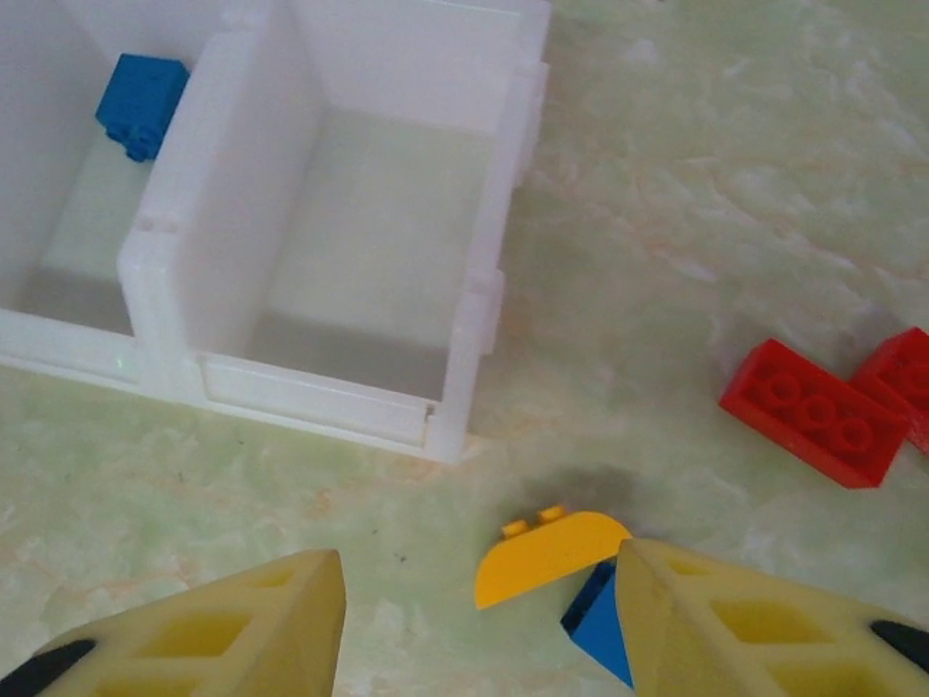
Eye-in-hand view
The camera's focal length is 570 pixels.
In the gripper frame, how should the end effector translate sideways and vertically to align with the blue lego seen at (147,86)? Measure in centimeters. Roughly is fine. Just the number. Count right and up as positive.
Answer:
(-16, 7)
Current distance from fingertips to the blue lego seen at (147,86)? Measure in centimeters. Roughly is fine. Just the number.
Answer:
29
